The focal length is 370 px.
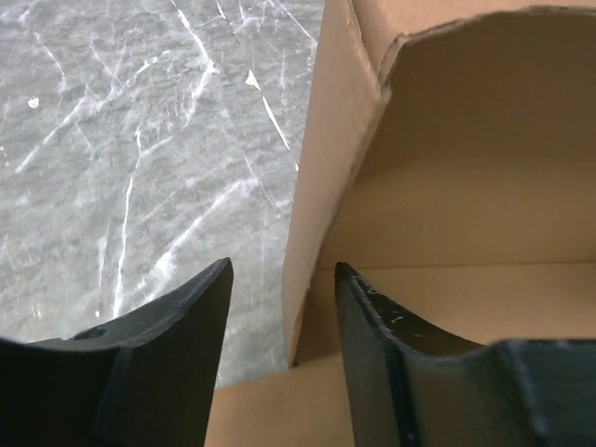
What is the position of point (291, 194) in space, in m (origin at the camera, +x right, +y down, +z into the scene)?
(-0.004, -0.024, 0.273)

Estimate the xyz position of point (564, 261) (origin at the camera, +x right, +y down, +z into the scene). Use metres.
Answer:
(0.196, 0.026, 0.263)

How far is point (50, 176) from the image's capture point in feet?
0.840

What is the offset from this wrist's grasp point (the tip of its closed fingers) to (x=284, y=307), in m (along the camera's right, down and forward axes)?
(-0.001, 0.030, 0.064)

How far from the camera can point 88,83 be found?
11.98 inches

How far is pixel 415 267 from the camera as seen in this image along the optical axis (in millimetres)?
252

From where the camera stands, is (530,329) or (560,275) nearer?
(530,329)

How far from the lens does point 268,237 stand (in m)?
0.253

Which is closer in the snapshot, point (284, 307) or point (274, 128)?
point (284, 307)

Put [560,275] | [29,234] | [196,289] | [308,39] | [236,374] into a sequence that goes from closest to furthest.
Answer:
1. [196,289]
2. [236,374]
3. [29,234]
4. [560,275]
5. [308,39]

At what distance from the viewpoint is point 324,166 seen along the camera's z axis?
0.101 m

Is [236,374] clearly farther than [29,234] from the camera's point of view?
No

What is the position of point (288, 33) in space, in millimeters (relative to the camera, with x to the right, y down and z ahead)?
(-9, -197, 371)

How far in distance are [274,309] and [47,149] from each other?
20.6cm

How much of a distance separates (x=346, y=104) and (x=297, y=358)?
0.169 m

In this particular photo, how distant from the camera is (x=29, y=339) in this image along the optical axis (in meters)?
0.203

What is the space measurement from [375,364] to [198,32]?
1.223ft

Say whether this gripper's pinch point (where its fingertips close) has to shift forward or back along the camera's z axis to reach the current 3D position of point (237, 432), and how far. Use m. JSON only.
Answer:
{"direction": "forward", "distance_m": 0.042}

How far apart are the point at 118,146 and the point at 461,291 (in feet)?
0.887

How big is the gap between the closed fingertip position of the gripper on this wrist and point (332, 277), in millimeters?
99

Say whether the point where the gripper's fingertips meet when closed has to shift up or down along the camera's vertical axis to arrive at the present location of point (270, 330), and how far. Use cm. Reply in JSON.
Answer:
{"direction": "down", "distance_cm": 4.6}

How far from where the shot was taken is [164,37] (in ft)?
1.130

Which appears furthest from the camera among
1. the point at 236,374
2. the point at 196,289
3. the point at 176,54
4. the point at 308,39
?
the point at 308,39

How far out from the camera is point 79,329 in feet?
0.686

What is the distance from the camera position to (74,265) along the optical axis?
0.744ft

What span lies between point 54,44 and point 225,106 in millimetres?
169
